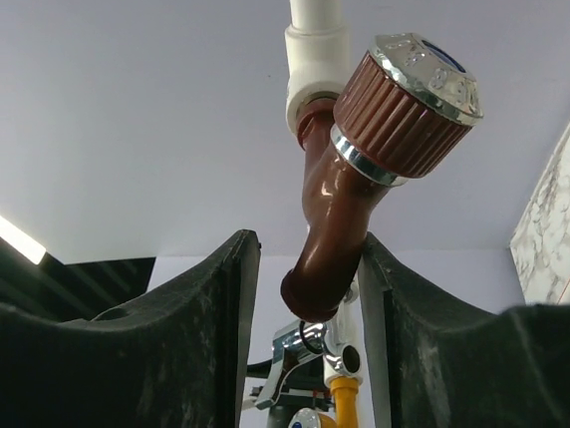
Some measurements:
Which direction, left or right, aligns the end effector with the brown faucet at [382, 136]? Right
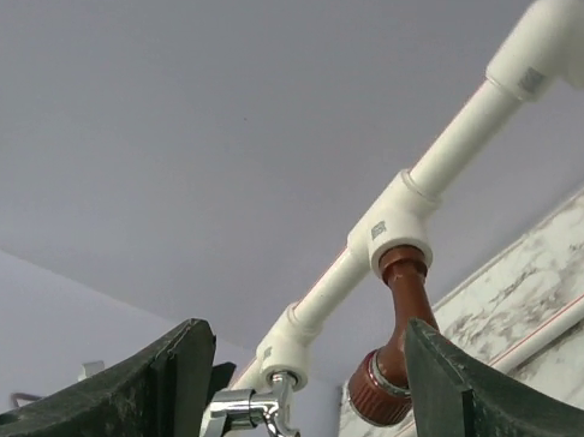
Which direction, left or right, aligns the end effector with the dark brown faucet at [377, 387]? Right
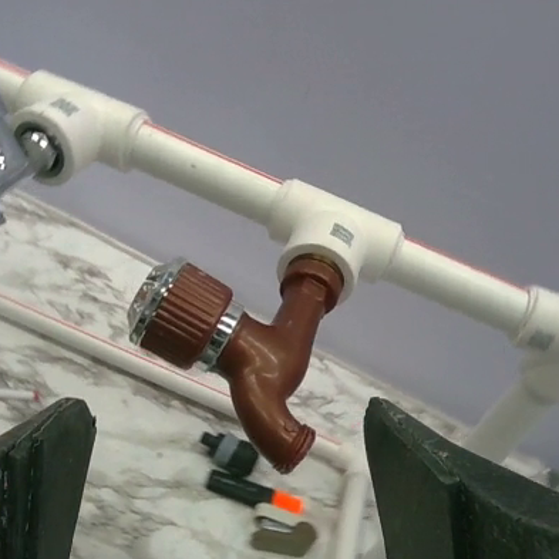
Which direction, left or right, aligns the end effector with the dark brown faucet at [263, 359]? Right
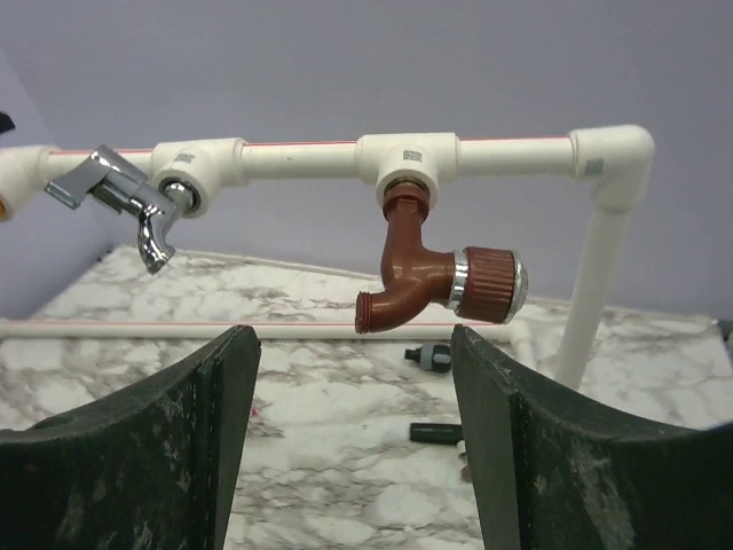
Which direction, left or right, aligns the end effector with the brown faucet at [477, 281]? Right
